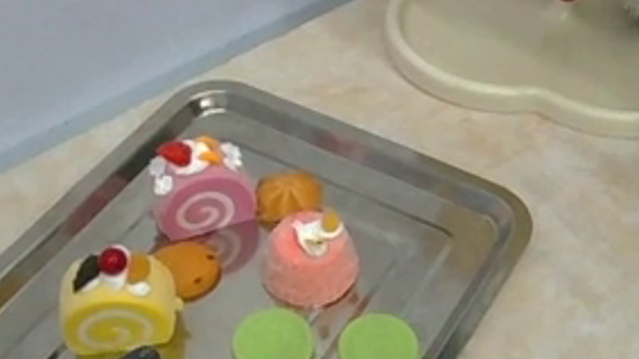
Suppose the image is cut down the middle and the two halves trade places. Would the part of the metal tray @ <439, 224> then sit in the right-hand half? No.
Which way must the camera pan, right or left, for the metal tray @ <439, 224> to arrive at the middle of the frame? Right.
